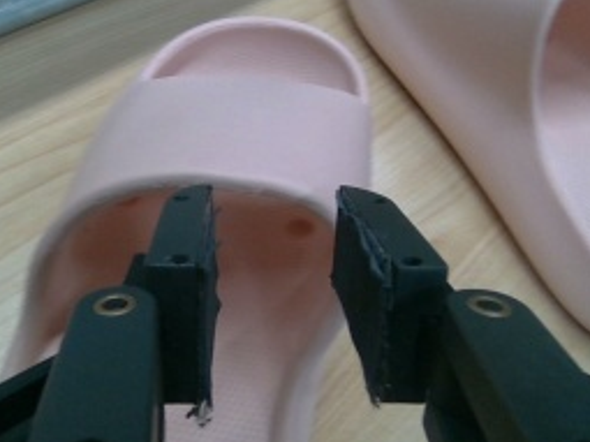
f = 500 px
estimated 3D distance, the spot at 568,82 to the spot at 306,376: 20.0 cm
the spot at 207,431 or the spot at 429,116 farther away: the spot at 429,116
closer: the spot at 306,376 or the spot at 413,114: the spot at 306,376
camera depth of the spot at 396,221: 9.6 cm
d(the spot at 207,431, the spot at 371,82): 18.6 cm
the spot at 371,82 range from camera: 26.4 cm
camera depth of the spot at 568,82: 26.4 cm
